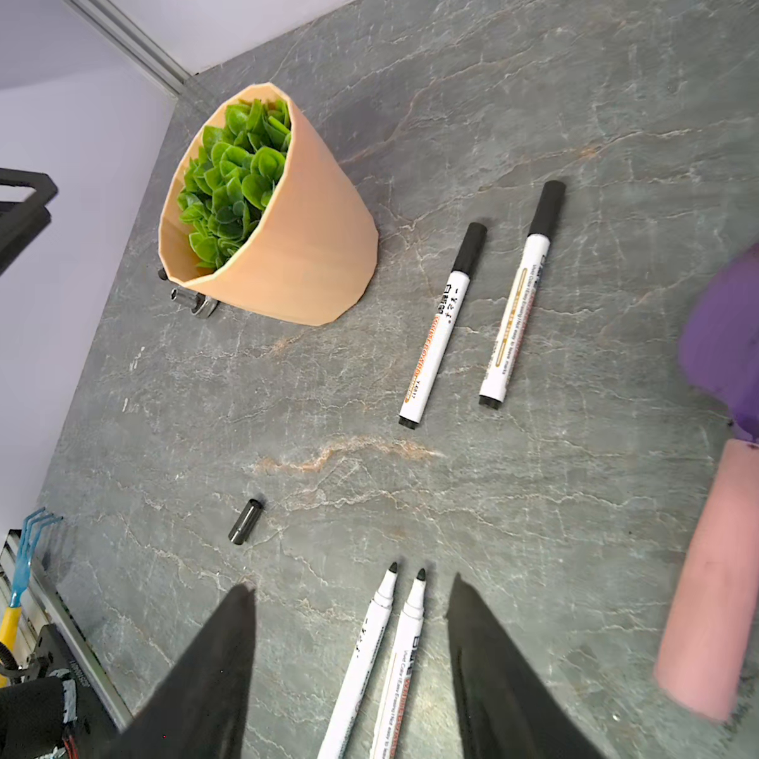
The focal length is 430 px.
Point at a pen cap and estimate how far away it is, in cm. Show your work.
Pixel: (543, 222)
Edge pixels: (540, 234), (557, 181)
Size in the image = sqrt((557 - 540)^2 + (234 - 181)^2) = 56 px
Real size: about 3.3 cm
Depth = focal length * real size / size in the image = 430 * 3.3 / 56 = 25.3 cm
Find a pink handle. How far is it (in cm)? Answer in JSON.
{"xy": [704, 644], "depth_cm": 16.5}
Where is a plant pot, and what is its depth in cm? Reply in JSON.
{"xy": [299, 272], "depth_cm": 27.7}
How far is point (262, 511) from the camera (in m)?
0.35
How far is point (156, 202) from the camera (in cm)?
63.8
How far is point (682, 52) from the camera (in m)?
0.25
